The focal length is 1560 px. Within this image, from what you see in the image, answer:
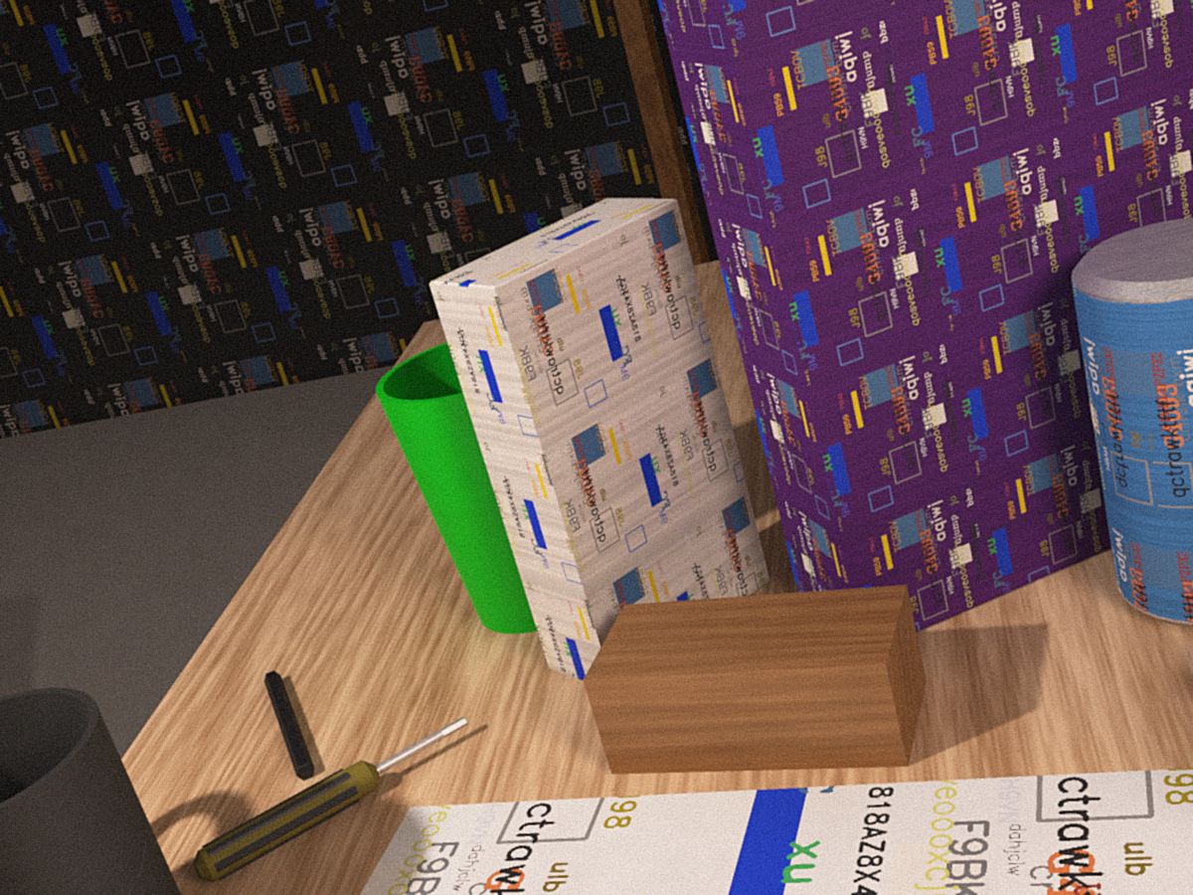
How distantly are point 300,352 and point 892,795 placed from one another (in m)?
3.10

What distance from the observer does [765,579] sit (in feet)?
2.01

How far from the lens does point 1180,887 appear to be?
40.7cm

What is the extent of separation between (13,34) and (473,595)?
304.2 centimetres

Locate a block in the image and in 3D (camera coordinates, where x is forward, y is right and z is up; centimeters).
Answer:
[760,683], at (48.7, 5.1, -7.4)

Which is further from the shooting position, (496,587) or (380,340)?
(380,340)

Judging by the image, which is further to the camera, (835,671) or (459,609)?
(459,609)

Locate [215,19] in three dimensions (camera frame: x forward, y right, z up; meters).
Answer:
(3.183, -0.780, 0.876)

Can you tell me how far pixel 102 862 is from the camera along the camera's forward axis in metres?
0.45

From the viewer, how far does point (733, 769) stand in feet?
1.66

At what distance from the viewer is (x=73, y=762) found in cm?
43.9

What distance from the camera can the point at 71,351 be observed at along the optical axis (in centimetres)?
357.9

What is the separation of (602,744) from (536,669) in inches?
3.44

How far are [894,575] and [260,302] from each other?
303.5 cm

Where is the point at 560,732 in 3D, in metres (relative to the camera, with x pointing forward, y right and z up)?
(0.554, -0.013, -0.101)

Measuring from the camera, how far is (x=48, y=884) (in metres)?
0.43

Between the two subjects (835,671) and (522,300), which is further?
(522,300)

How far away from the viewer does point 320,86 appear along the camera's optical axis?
3.20m

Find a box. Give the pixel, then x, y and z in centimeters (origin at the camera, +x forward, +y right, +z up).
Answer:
(602, 421), at (54.8, 0.2, 0.9)
